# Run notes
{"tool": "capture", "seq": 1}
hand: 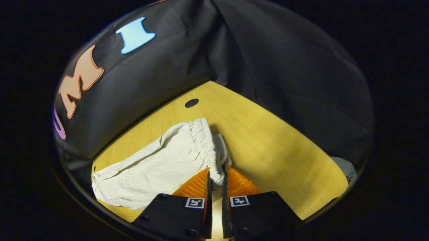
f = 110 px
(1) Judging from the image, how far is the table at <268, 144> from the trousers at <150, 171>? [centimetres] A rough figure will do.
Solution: approx. 25 centimeters
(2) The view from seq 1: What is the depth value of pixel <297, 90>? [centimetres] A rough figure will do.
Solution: approx. 36 centimeters
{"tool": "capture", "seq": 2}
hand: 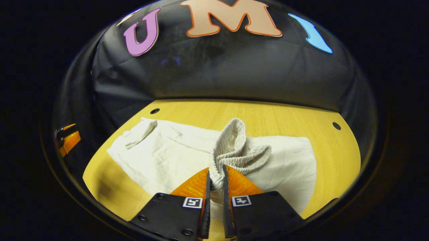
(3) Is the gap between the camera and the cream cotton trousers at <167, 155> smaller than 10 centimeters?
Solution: no
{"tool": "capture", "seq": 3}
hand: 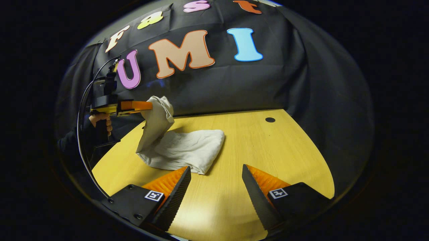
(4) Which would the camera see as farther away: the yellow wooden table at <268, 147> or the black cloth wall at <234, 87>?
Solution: the black cloth wall
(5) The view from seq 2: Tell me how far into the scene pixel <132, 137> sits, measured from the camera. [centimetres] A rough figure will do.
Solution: approx. 27 centimeters
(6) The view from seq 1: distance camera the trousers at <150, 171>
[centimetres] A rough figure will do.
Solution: approx. 18 centimeters
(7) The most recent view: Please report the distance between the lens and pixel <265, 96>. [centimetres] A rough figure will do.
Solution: approx. 59 centimeters
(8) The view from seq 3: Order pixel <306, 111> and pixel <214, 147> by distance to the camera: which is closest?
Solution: pixel <214, 147>
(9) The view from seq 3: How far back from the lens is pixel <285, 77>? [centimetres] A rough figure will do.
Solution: approx. 50 centimeters
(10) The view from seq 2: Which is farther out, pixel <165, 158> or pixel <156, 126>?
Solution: pixel <156, 126>
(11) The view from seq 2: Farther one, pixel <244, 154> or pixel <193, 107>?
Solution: pixel <193, 107>
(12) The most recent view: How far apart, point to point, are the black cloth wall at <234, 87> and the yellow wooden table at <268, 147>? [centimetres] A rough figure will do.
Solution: approx. 42 centimeters
